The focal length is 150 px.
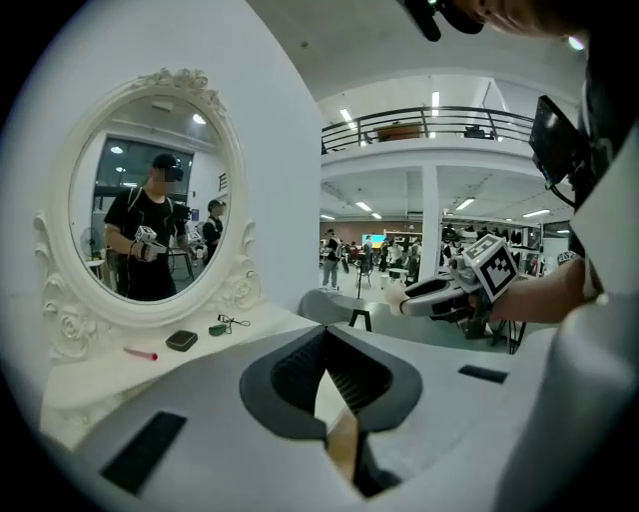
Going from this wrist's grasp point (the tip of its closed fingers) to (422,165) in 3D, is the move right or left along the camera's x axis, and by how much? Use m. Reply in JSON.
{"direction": "right", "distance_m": 1.612}

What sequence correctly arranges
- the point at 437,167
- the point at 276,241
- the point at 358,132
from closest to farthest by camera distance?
1. the point at 276,241
2. the point at 437,167
3. the point at 358,132

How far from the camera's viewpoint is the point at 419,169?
208.0cm

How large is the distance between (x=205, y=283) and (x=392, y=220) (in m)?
5.076

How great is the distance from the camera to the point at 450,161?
1702 millimetres

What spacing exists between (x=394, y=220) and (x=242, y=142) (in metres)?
4.933

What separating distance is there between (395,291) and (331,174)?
3.057 metres

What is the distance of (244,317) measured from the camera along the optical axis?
1.486ft

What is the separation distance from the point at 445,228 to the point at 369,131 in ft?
7.622

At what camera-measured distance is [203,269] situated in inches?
15.37

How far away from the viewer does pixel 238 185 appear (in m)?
0.441

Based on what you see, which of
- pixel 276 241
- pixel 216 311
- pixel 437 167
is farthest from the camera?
pixel 437 167

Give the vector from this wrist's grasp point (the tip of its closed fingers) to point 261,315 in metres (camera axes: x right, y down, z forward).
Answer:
(-0.219, 0.166, 0.377)

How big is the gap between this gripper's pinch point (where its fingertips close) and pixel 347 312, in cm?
100.9

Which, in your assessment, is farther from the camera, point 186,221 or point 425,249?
point 425,249

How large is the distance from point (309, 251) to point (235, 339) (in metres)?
0.610

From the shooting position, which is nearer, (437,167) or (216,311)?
(216,311)

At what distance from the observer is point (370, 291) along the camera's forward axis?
3.612 metres

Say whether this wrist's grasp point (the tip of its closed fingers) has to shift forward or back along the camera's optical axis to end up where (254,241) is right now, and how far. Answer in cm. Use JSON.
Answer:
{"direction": "forward", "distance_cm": 39.8}

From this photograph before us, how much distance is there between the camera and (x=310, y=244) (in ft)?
2.910

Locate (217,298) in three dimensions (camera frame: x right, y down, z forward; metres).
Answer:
(-0.323, 0.141, 0.404)

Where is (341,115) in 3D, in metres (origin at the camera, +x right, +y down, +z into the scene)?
(0.658, -4.388, 3.803)

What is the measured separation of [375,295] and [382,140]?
10.940 ft

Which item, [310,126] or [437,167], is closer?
[310,126]

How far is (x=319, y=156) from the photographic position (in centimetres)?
90.1

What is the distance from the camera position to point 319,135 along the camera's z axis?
0.871 m

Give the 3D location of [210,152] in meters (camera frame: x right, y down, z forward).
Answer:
(-0.345, -0.313, 0.355)
